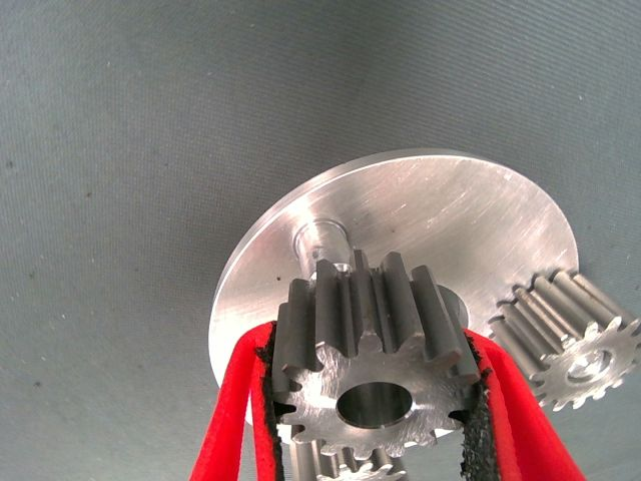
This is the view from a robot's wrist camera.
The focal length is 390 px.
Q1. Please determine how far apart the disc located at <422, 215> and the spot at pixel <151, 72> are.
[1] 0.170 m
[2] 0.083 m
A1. [2]

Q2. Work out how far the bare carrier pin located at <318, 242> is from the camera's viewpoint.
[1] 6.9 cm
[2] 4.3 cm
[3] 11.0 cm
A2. [3]

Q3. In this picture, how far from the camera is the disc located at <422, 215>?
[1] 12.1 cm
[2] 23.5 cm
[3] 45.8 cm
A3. [1]

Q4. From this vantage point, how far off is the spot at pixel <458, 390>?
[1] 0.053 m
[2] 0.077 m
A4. [2]

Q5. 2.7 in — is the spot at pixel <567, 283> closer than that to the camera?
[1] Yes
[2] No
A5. [2]

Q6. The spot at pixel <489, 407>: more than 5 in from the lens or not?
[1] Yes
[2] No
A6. [2]

